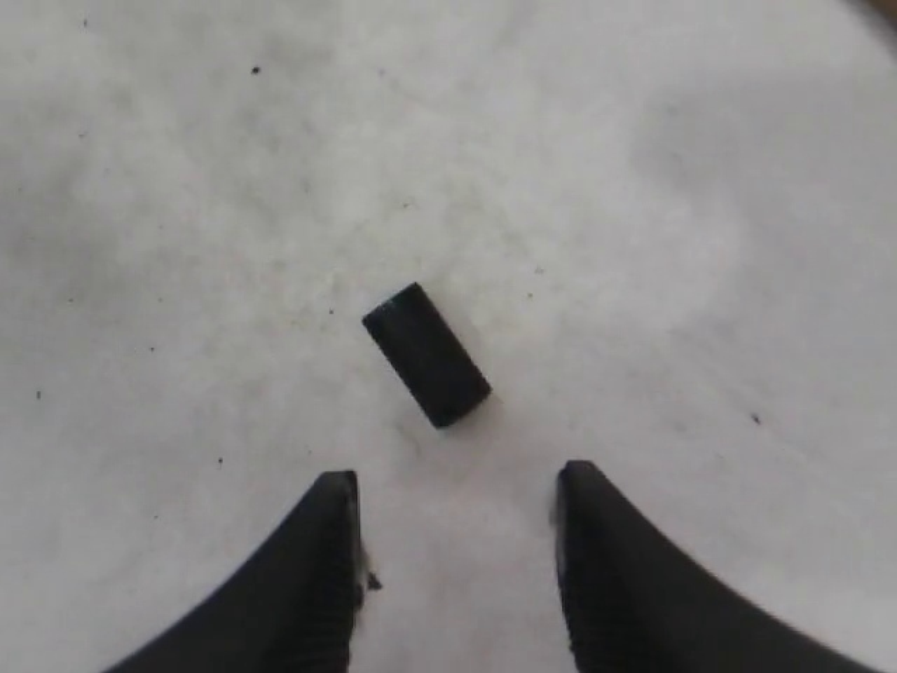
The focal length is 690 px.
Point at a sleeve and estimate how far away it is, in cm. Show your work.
Position in the image: (426, 354)
Edges: (387, 299), (467, 414)
Apparent size = √((467 - 387)² + (414 - 299)²) = 140 px
Real size ≈ 3.7 cm
Distance from the camera = focal length × real size / apparent size = 690 × 3.7 / 140 = 18.2 cm
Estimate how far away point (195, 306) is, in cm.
18.7
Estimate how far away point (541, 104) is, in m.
0.184
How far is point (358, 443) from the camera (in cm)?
19.1
